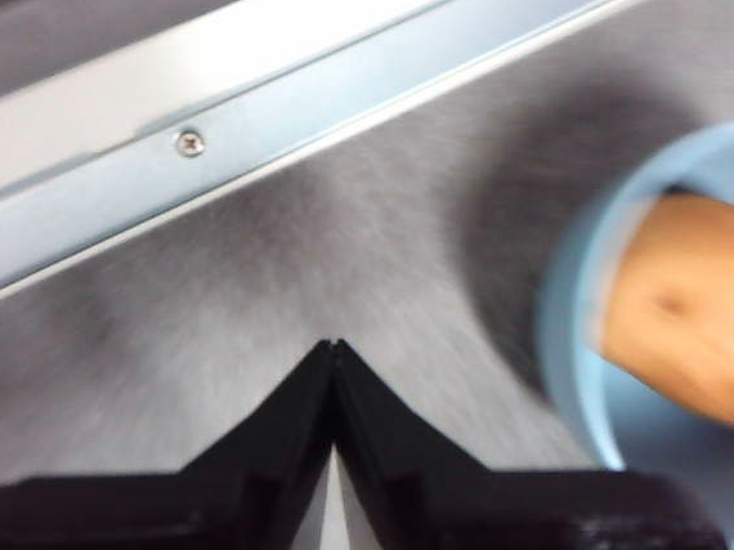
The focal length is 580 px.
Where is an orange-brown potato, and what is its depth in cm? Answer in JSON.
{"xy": [670, 318], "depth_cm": 16.2}
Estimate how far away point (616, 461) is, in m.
0.152
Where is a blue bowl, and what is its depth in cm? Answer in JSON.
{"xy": [629, 426], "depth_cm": 20.3}
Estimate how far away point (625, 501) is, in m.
0.053
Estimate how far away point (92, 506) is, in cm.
5.4
